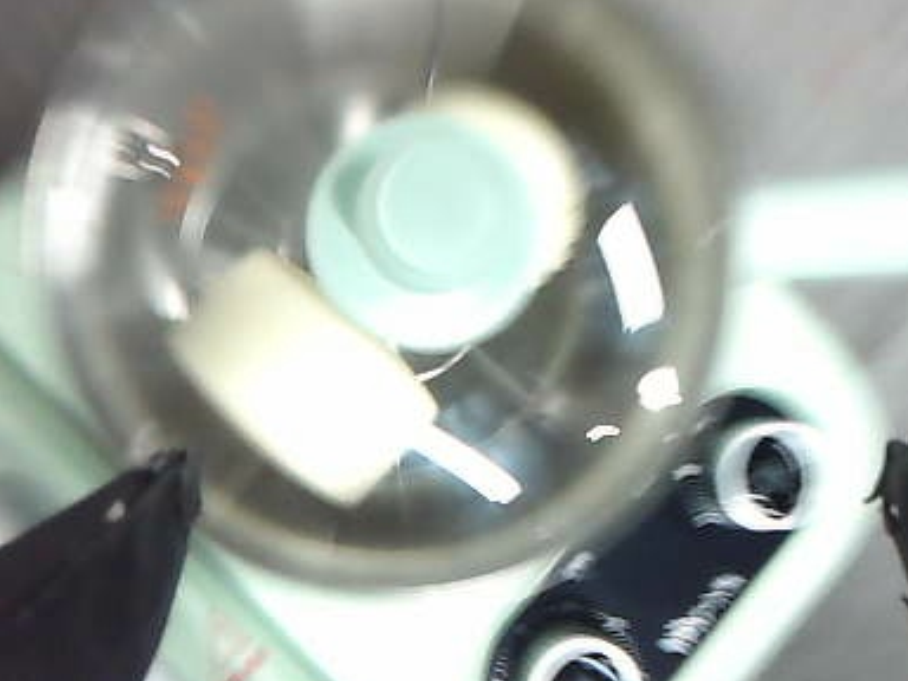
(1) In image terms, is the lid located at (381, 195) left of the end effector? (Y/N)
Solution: Y.
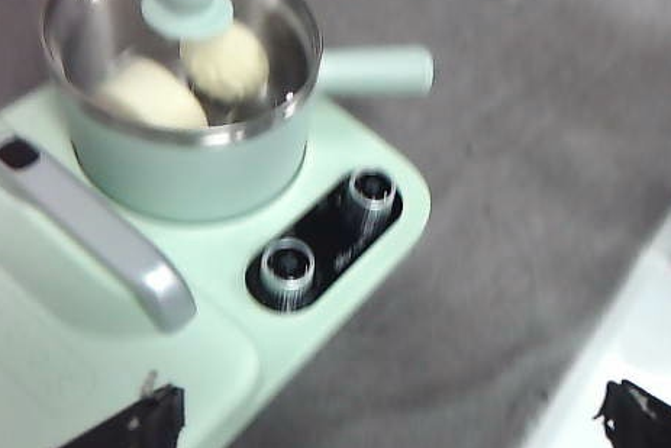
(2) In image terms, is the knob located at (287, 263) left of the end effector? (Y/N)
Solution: Y.
